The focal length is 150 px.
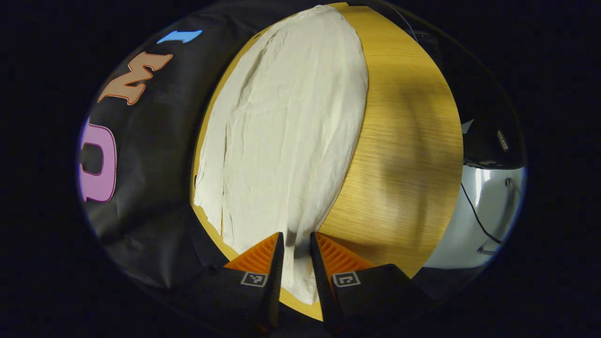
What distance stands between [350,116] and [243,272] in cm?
14.6

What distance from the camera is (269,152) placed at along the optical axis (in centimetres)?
17.9

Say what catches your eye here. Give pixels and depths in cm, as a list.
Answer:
- cream cloth trousers [286,141]: 16.1 cm
- round yellow wooden table [408,155]: 8.6 cm

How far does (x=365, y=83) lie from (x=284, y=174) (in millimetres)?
133

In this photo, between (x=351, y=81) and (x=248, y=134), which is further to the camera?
(x=248, y=134)

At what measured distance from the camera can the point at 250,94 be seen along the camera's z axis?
230 mm

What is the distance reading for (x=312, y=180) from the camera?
13.1 cm

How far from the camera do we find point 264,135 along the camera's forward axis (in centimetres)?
19.0

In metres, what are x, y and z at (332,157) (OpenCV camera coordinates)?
(0.027, -0.013, 0.121)

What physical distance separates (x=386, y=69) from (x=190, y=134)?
723 mm

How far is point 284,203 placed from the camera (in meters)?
0.155

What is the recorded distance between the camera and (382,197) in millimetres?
97

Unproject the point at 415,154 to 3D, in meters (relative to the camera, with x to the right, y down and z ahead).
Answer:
(0.081, -0.013, 0.082)

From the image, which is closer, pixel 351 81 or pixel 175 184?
pixel 351 81

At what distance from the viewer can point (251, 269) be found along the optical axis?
0.233ft

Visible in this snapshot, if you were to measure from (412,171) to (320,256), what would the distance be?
0.092 m

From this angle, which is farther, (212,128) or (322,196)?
(212,128)

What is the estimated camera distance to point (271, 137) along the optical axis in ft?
0.589
